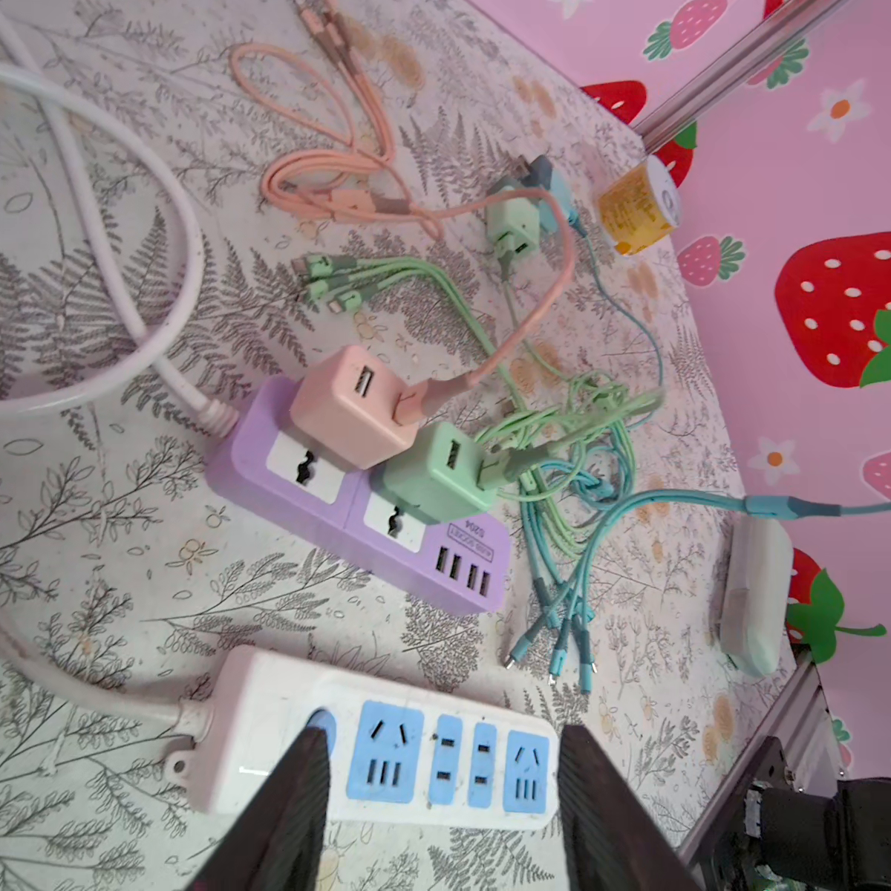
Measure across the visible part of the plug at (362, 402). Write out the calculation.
True size ≈ 4.0 cm
Edge pixels: (327, 449), (388, 369)
Size in pixels = sqrt((388 - 327)^2 + (449 - 369)^2) = 101 px
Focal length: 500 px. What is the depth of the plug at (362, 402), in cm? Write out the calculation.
Distance from the camera = focal length * true size / size in pixels = 500 * 4.0 / 101 = 19.8 cm
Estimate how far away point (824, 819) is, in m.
0.401
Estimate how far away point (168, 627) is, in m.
0.196
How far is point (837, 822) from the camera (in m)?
0.396
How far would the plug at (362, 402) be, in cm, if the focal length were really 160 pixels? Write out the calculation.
Distance from the camera = focal length * true size / size in pixels = 160 * 4.0 / 101 = 6.3 cm
